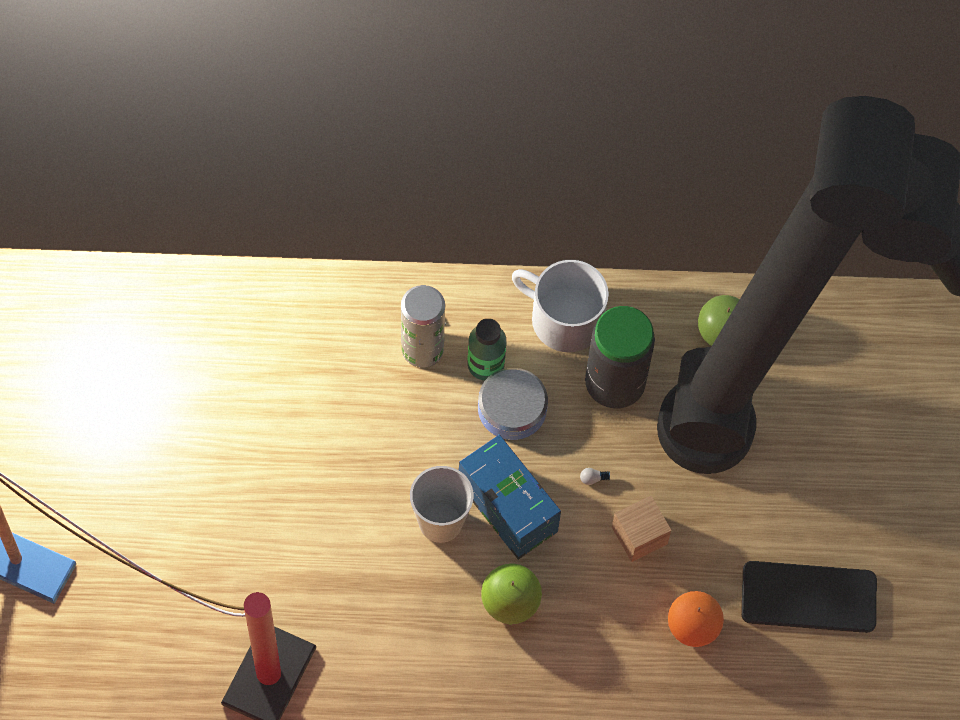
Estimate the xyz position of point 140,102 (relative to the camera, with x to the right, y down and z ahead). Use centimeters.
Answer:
(-45.5, -34.5, 341.2)

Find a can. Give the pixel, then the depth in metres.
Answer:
(422, 326), 3.037 metres

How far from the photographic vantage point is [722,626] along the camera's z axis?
2.990 meters

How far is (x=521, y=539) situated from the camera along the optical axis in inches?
117.72

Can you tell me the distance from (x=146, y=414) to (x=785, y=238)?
0.901 m

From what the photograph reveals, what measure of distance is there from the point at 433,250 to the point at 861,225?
1.388 m

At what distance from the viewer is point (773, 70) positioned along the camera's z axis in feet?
10.811

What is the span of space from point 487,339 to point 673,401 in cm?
24.4

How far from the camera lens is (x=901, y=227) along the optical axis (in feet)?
8.327

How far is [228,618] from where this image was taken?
3015 millimetres

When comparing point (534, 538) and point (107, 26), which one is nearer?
point (534, 538)

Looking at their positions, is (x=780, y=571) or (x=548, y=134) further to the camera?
(x=548, y=134)

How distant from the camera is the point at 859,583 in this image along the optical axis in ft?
9.988

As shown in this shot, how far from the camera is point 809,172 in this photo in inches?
139.60

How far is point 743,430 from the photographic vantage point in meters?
3.006

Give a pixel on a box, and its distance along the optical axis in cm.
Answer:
(510, 497), 300.8 cm

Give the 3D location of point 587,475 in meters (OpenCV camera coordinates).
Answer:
(0.130, 0.140, 3.079)

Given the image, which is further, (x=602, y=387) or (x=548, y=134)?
(x=548, y=134)

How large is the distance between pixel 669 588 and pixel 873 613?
244 mm
